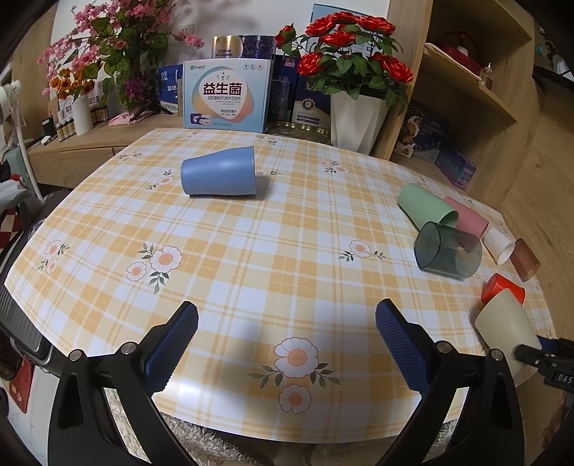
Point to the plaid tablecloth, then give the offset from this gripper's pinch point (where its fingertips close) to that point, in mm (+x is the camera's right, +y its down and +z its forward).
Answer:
[269,243], offset (-19, -28, 133)

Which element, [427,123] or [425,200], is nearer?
[425,200]

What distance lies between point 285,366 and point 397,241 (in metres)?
0.242

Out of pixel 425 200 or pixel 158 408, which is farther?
pixel 425 200

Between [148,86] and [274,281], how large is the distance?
3.213 ft

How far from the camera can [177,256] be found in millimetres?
228

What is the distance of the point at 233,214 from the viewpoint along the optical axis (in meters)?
0.291

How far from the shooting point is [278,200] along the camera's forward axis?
0.329 m

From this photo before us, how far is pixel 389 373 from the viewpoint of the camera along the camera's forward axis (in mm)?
165

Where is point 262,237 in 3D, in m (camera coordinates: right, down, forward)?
(-0.029, -0.001, 0.269)

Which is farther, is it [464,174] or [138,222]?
[464,174]

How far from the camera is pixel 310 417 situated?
0.134 metres

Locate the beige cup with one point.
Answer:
(505, 329)

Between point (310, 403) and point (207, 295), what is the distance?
13.9 cm

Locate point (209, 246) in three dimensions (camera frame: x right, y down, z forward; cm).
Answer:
(-8.9, 0.9, 24.7)

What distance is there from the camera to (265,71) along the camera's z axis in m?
0.482

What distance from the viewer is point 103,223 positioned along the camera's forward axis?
0.793 feet

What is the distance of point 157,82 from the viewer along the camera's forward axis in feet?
2.108

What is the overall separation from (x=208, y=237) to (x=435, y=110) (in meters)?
0.978
